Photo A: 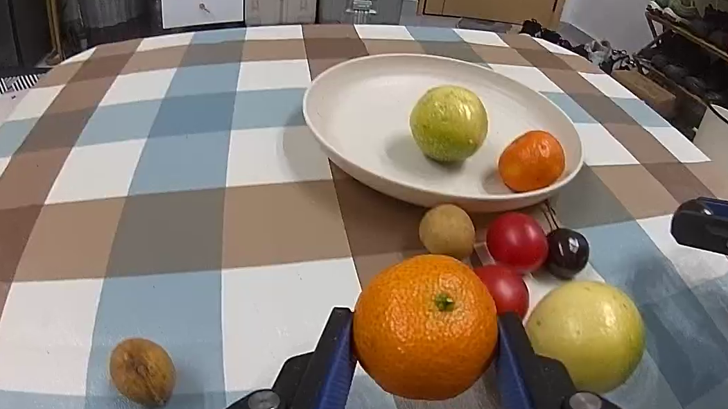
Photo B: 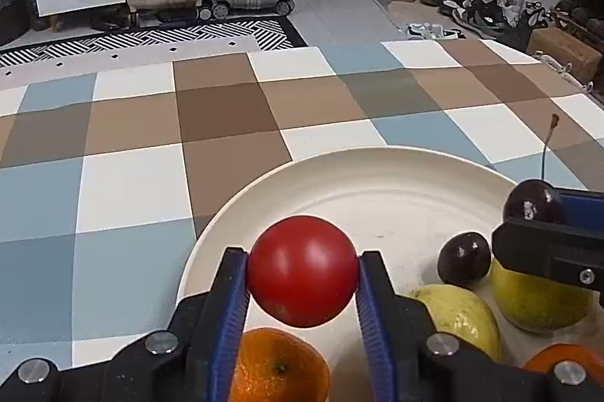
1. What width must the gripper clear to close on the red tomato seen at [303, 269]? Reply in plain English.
The width of the red tomato seen at [303, 269] is 31 millimeters.
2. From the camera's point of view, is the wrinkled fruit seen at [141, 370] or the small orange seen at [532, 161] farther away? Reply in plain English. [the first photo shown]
Comparing the small orange seen at [532, 161] with the wrinkled fruit seen at [141, 370], the object at greater depth is the small orange.
